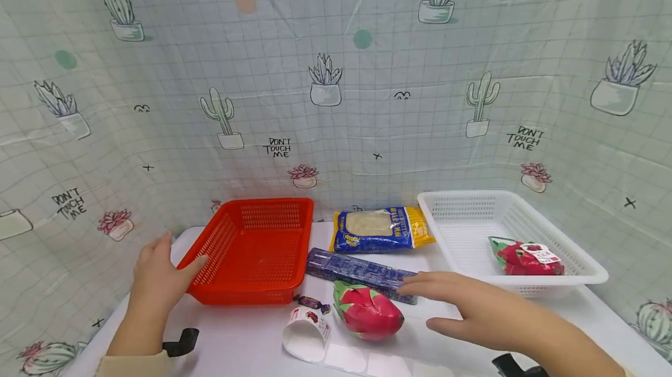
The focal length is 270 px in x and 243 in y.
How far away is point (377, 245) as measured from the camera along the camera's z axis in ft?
2.278

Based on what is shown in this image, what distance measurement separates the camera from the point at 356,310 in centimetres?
47.5

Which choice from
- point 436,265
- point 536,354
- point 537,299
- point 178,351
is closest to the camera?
point 536,354

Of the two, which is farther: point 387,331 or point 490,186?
point 490,186

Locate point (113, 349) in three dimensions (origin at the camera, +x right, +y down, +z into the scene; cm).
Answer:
(-30.8, 24.8, 36.5)

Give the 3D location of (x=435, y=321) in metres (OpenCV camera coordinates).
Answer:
(0.129, 0.194, 0.363)

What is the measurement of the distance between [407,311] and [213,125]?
62.5 centimetres

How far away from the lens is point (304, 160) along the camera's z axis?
717 mm

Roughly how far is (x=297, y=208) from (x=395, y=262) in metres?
0.311

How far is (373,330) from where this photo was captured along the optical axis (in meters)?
0.453

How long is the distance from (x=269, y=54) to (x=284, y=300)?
1.867 ft

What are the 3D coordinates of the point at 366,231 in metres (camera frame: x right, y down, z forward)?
(0.078, 0.126, 0.714)

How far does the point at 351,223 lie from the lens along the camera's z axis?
2.462ft

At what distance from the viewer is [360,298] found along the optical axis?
49.0 cm

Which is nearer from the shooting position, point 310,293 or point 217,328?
point 217,328

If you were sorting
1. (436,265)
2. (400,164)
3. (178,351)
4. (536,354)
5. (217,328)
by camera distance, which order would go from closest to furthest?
(536,354) < (178,351) < (217,328) < (436,265) < (400,164)

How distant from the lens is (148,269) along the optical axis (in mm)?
430

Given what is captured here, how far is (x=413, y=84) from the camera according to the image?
60.7cm

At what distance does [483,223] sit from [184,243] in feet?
2.757

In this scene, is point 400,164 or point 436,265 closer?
point 436,265

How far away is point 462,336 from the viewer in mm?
333

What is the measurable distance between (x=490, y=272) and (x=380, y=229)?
266 millimetres

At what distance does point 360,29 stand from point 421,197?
47.5 cm
